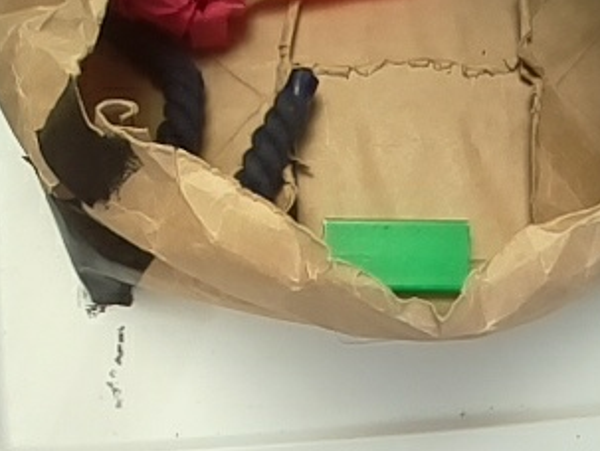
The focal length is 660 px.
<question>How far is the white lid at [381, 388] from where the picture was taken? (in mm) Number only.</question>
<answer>281</answer>
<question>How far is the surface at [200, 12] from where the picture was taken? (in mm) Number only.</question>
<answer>287</answer>
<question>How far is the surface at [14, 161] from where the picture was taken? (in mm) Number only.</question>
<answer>312</answer>
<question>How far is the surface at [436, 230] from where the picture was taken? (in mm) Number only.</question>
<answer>276</answer>
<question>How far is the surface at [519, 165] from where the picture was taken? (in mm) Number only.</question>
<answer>294</answer>
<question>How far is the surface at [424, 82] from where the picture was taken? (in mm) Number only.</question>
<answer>305</answer>
